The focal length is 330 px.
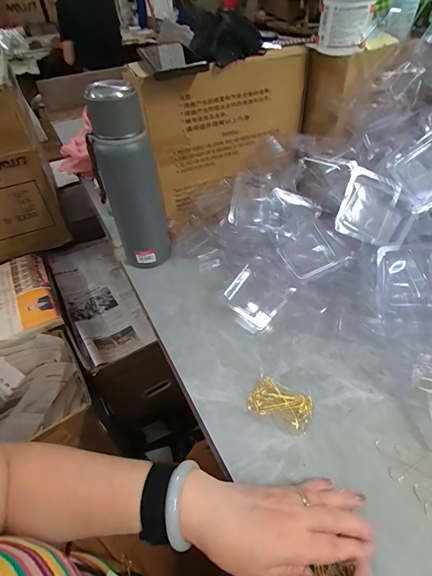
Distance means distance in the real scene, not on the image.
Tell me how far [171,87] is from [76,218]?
91.2 centimetres

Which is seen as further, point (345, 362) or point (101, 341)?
point (101, 341)

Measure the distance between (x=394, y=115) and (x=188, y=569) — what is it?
0.705 metres

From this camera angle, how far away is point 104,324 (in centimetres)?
97.6

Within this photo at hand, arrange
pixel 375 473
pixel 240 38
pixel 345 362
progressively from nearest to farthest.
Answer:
pixel 375 473 → pixel 345 362 → pixel 240 38

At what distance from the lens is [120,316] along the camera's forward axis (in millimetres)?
997

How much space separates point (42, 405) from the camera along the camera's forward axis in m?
0.995

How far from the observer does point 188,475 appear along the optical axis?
293 mm

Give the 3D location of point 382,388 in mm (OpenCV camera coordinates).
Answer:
(210, 127, 408)

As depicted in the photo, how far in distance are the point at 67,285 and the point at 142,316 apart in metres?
0.327

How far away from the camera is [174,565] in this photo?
17.31 inches

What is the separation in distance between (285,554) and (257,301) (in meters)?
0.312

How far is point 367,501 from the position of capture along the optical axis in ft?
1.052

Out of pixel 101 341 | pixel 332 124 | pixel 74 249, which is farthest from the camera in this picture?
pixel 74 249

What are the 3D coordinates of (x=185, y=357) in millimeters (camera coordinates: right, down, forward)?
(-43, 98, 459)

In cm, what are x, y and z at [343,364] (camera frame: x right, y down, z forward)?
(17.1, 10.2, 43.6)

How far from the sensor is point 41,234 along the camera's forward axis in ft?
3.617

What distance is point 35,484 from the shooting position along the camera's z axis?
0.288 metres

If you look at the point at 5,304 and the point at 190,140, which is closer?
the point at 190,140

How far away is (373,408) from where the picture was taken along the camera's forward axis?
15.34 inches

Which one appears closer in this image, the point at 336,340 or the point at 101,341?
the point at 336,340

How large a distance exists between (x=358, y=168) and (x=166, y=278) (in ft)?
1.114

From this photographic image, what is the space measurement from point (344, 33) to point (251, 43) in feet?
0.453
